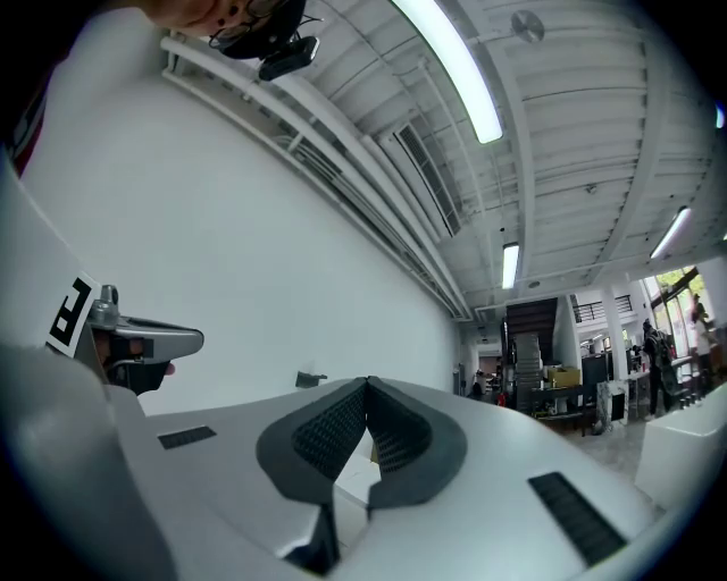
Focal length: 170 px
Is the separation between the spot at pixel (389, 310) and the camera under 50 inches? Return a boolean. false
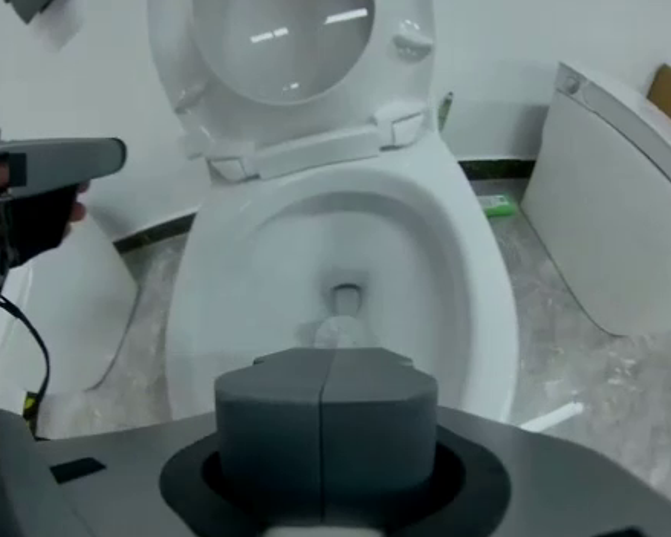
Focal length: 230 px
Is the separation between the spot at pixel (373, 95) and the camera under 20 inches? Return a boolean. true
